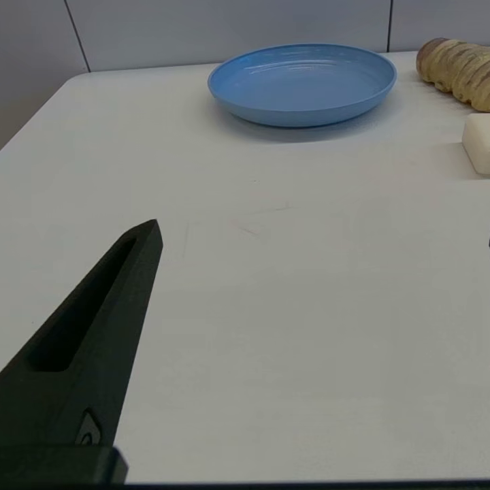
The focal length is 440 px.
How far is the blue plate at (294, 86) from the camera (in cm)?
46.9
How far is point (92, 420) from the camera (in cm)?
7.4
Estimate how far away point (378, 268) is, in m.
0.280
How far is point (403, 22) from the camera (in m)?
0.572
